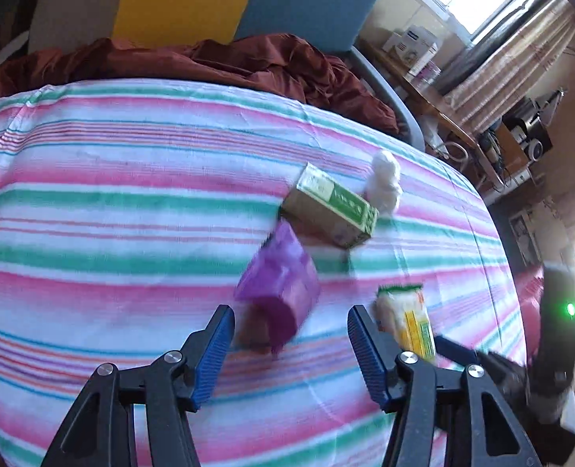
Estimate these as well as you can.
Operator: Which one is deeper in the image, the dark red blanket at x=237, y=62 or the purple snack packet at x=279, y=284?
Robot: The dark red blanket
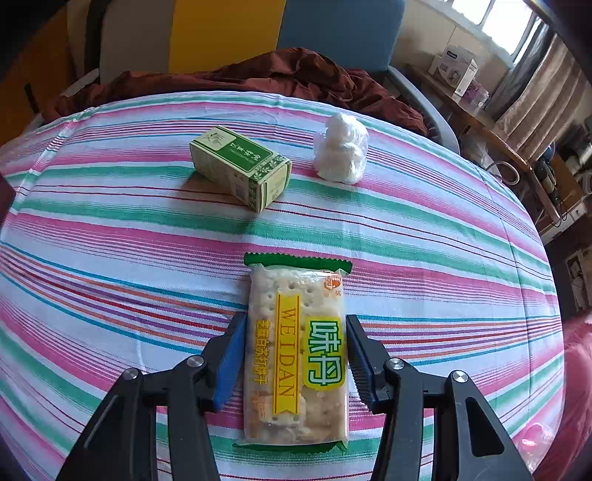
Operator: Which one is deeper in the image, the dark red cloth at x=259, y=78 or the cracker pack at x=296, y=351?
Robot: The dark red cloth
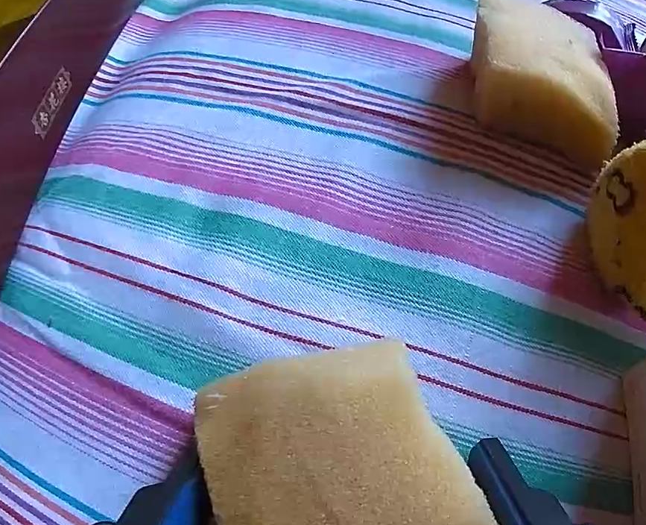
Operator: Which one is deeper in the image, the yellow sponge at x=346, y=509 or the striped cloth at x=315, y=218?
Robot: The striped cloth
